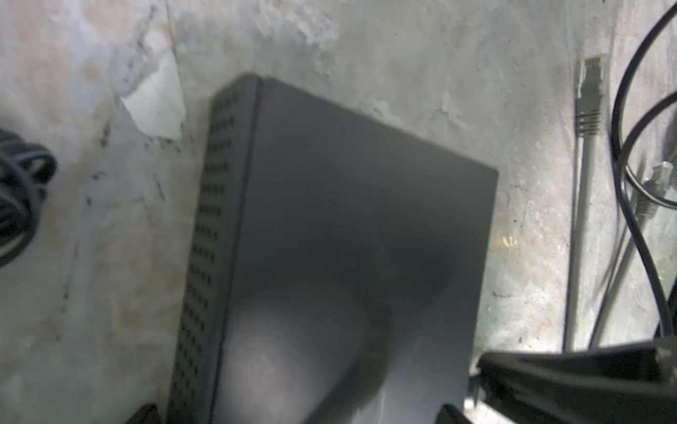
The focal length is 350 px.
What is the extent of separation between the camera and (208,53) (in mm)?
94

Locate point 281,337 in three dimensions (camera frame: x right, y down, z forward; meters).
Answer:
(-0.014, 0.029, 0.084)

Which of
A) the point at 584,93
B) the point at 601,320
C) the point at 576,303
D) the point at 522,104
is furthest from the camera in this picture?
the point at 601,320

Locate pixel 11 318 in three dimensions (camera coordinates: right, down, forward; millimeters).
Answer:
(-74, 22, 70)

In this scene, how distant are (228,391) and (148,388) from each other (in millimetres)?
31

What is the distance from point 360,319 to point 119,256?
0.066m

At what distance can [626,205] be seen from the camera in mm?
288

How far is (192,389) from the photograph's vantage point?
79 millimetres

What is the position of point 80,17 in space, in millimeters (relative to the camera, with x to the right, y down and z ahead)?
(-60, -42, 76)

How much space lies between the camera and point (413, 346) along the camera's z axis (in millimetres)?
114

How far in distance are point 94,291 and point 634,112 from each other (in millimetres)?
356

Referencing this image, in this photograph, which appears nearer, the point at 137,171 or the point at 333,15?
the point at 137,171

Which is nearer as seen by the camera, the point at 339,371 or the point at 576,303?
the point at 339,371

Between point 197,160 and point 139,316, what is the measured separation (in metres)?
0.042

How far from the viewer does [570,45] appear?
0.726 feet

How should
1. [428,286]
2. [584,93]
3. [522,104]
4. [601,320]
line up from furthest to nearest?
[601,320] → [584,93] → [522,104] → [428,286]

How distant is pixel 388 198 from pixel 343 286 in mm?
27

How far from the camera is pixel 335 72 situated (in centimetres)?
12.1

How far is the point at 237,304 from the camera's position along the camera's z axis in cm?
7.6

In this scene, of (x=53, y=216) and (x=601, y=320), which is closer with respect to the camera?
(x=53, y=216)

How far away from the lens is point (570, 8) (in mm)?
218

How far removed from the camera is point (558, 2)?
8.20 inches

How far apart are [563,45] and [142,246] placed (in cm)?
23.9
